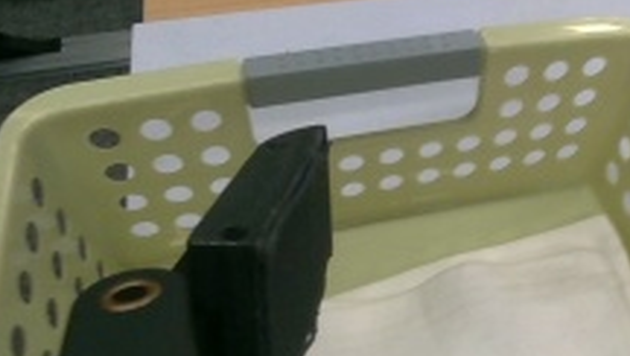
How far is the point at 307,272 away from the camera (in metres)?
0.086

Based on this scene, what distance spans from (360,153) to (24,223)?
105mm

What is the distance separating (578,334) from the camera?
7.89 inches

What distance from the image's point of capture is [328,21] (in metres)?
0.338

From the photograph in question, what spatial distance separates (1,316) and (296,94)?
0.098m

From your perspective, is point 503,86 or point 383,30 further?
point 383,30

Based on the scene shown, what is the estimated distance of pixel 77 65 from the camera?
121.5cm

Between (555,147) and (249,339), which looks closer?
(249,339)

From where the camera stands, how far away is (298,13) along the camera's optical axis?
343 mm

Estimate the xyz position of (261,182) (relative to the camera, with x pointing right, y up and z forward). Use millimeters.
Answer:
(-7, 0, 85)

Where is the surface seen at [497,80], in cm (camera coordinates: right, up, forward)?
(6.4, 3.4, 21.4)

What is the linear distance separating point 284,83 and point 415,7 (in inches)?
6.56

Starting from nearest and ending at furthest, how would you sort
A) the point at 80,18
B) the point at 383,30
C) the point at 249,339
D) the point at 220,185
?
1. the point at 249,339
2. the point at 220,185
3. the point at 383,30
4. the point at 80,18

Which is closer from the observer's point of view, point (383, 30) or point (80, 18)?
point (383, 30)

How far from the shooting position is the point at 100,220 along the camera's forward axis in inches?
9.14

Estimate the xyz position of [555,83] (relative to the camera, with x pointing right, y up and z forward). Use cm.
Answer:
(8.7, 3.4, 21.8)

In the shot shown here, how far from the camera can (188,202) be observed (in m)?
0.237

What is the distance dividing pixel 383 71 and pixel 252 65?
1.64 inches

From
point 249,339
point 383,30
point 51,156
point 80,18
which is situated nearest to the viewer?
point 249,339

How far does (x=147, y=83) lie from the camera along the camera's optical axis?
203 millimetres

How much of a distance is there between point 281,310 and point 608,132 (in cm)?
20.4

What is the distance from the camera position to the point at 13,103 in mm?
1182

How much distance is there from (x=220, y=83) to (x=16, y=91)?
1.110m
